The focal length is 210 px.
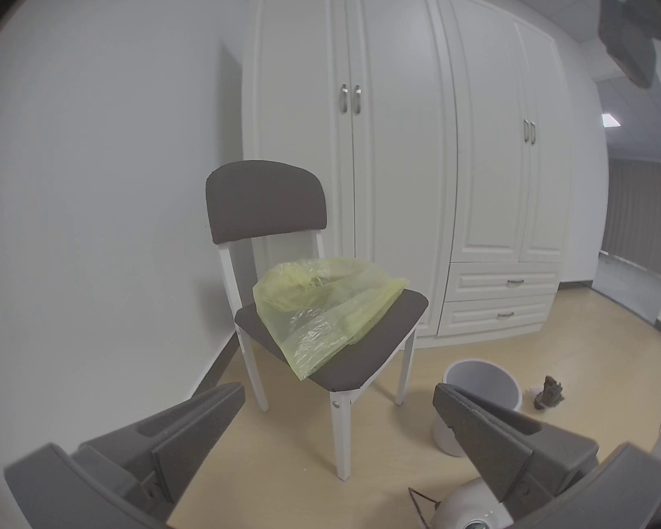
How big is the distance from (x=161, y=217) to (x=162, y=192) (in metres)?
0.085

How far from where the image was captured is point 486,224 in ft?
2.426

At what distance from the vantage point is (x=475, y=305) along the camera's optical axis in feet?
2.773

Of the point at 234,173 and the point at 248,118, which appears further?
the point at 248,118

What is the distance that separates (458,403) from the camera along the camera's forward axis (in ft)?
0.206

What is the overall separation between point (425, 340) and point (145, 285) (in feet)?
3.680

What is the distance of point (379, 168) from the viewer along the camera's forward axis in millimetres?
703

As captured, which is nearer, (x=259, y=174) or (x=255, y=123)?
(x=259, y=174)

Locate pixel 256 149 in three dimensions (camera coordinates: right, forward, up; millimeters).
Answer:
(-267, 693, 418)

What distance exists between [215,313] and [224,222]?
556 millimetres

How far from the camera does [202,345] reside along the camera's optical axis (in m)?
0.720

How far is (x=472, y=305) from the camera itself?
0.844 m

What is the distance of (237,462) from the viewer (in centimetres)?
43.7

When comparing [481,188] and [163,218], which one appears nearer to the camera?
[163,218]

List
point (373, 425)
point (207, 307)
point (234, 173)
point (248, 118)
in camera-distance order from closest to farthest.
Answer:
point (234, 173)
point (373, 425)
point (248, 118)
point (207, 307)

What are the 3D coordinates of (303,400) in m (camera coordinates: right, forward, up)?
(-0.106, 0.679, -0.502)

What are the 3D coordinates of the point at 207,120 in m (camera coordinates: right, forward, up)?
(-0.558, 0.778, 0.664)

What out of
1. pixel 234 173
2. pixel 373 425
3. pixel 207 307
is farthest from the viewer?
pixel 207 307

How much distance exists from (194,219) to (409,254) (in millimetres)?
854

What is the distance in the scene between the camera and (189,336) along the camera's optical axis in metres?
0.646

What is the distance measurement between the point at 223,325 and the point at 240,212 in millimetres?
644

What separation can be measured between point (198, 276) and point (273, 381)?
523 mm

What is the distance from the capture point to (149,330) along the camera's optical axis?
18.66 inches
